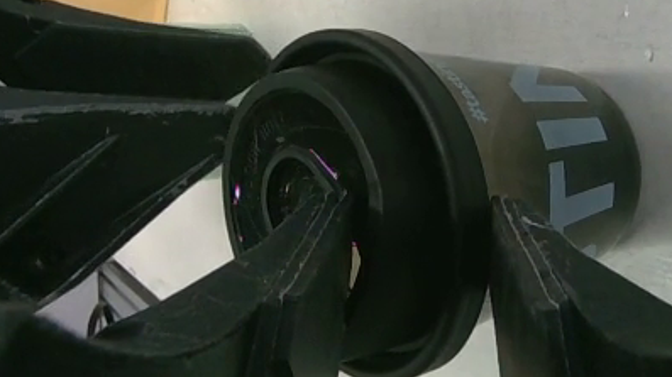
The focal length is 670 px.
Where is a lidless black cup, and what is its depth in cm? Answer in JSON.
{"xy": [425, 134], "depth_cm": 14.2}
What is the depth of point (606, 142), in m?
0.194
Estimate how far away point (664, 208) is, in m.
0.203
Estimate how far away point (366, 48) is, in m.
0.152
